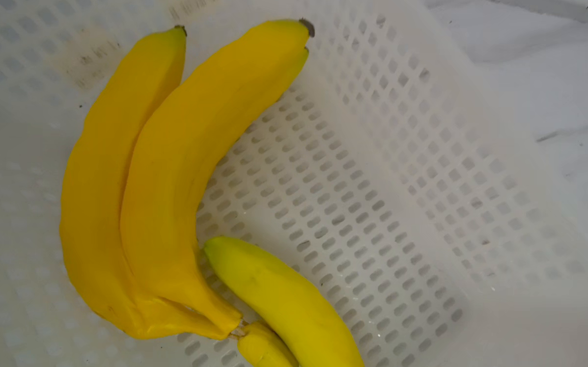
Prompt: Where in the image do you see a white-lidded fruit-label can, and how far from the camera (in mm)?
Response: The camera can't see the white-lidded fruit-label can from here.

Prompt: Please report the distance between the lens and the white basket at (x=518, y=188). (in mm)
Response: Roughly 158 millimetres.

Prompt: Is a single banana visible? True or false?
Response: True.

